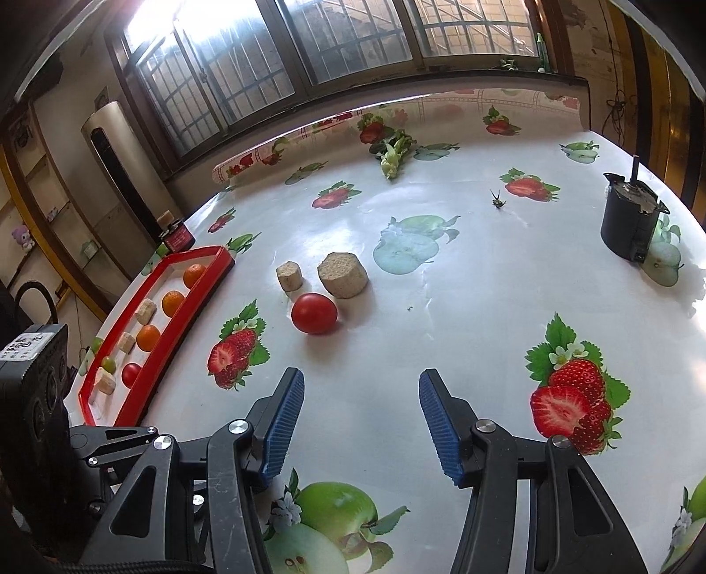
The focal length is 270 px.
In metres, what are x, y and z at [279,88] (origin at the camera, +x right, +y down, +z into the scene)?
(-0.480, -1.286, 1.194)

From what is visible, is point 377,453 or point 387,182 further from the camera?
point 387,182

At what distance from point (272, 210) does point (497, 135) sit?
435 mm

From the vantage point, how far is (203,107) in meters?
1.338

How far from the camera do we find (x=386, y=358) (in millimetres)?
178

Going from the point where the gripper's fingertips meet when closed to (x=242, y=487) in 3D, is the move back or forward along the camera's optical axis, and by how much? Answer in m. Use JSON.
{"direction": "back", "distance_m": 0.077}

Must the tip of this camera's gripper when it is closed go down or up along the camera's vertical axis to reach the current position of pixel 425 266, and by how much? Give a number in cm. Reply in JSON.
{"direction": "up", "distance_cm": 6.9}

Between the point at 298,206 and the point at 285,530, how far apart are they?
399 millimetres

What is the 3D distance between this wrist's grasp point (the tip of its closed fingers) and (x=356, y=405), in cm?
4.3

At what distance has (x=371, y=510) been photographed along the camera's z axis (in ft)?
0.380

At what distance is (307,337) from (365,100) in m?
1.270

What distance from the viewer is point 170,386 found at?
0.221m

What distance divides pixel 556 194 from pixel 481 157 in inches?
5.76

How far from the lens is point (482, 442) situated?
0.070m

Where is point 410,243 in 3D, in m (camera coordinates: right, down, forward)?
(0.047, -0.057, 0.249)

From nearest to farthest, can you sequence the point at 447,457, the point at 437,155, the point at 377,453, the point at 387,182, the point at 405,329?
the point at 447,457
the point at 377,453
the point at 405,329
the point at 387,182
the point at 437,155

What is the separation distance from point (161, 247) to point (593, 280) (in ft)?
2.325

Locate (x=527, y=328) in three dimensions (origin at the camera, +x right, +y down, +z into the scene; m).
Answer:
(0.112, 0.016, 0.157)

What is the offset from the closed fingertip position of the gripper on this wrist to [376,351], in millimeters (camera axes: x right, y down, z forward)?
(10, -4, 55)

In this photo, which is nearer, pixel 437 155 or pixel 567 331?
pixel 567 331

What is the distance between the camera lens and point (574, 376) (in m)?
0.124

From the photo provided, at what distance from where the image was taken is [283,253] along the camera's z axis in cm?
30.7

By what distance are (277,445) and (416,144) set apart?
1.690ft

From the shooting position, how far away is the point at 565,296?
0.160 m

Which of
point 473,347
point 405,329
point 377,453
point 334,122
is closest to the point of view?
point 377,453

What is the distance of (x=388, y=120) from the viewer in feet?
1.562

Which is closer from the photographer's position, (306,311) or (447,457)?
(447,457)
